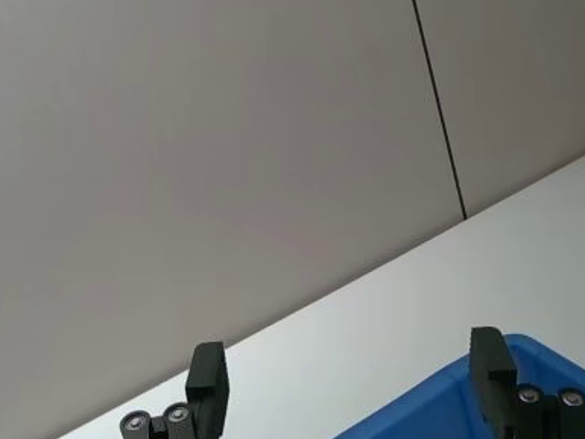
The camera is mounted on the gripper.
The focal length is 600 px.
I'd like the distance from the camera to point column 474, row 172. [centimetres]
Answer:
Point column 474, row 172 sits about 64.0 cm away.
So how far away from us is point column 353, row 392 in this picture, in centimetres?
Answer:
Looks like 46.2 cm.
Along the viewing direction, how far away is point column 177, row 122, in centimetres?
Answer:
That's 48.7 cm.
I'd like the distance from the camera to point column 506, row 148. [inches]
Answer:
It's roughly 25.6 in from the lens.
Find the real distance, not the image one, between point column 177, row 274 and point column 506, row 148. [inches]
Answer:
15.0 in
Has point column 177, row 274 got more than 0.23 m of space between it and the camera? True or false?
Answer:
True
